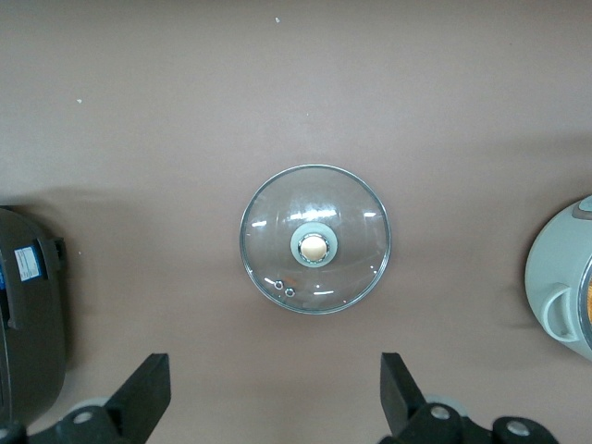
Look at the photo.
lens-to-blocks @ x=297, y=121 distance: no blocks visible
camera-to-lid @ x=314, y=238 distance: 55.5cm
